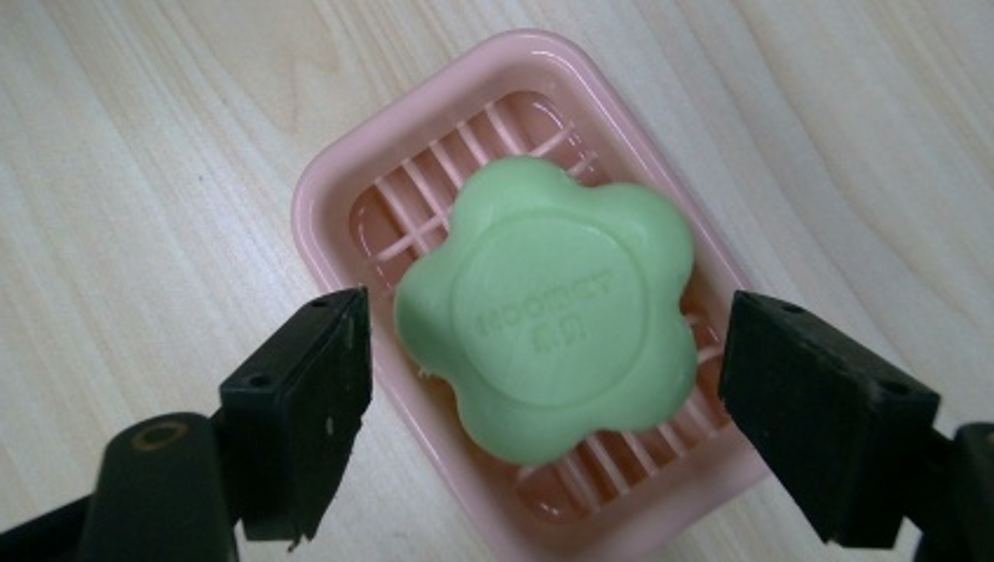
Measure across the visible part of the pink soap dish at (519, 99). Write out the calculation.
Actual size ≈ 12.1 cm
Opposite edges: (403, 96), (690, 521)
Apparent size = sqrt((690 - 403)^2 + (521 - 96)^2) = 513 px
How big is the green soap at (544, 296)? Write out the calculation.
Actual size ≈ 6.1 cm
Opposite edges: (541, 159), (548, 459)
Apparent size = sqrt((548 - 541)^2 + (459 - 159)^2) = 300 px
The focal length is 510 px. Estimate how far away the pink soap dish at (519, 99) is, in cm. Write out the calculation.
Distance = focal length * actual size / apparent size = 510 * 12.1 / 513 = 12.0 cm
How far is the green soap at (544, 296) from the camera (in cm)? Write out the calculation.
Distance = focal length * actual size / apparent size = 510 * 6.1 / 300 = 10.4 cm
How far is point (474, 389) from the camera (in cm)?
10.2
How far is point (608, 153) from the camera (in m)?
0.128
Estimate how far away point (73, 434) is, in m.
0.159
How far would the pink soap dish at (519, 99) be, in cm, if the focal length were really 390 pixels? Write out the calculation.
Distance = focal length * actual size / apparent size = 390 * 12.1 / 513 = 9.2 cm
